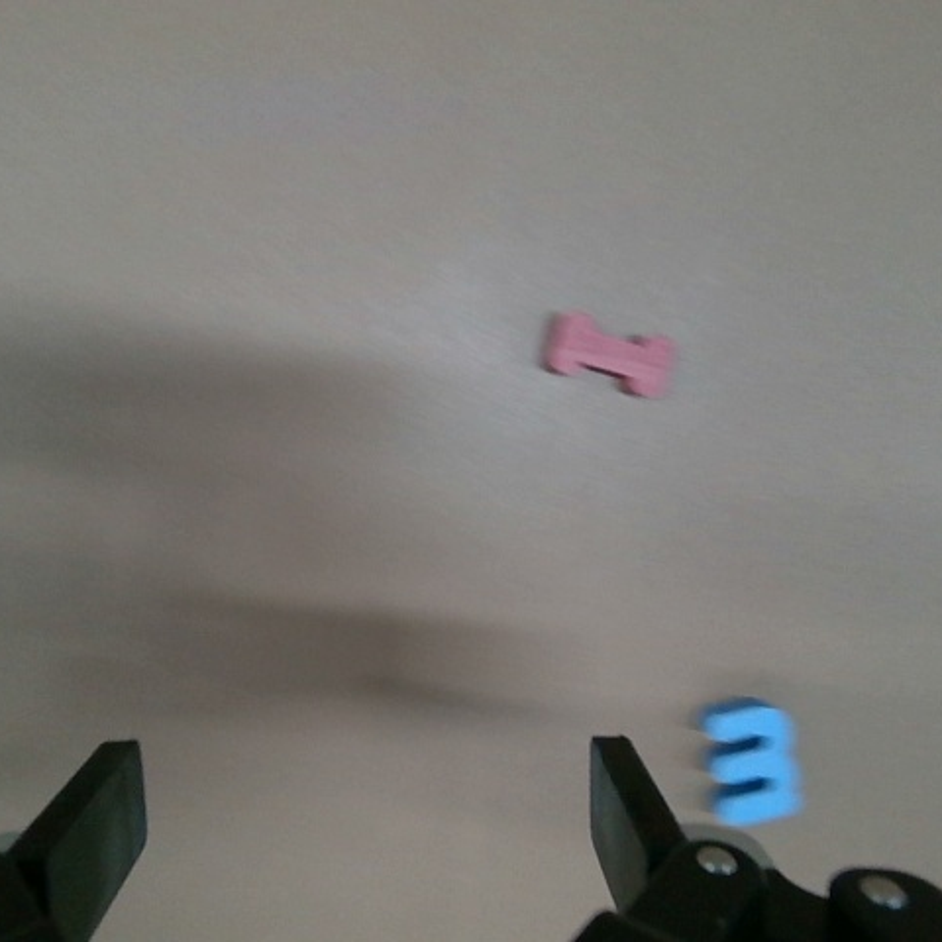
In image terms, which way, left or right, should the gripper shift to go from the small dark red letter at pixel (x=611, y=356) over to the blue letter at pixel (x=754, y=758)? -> right
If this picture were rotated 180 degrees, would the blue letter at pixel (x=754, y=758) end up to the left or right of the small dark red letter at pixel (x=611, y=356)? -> left
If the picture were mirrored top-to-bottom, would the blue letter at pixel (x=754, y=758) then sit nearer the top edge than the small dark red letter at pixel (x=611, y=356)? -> yes
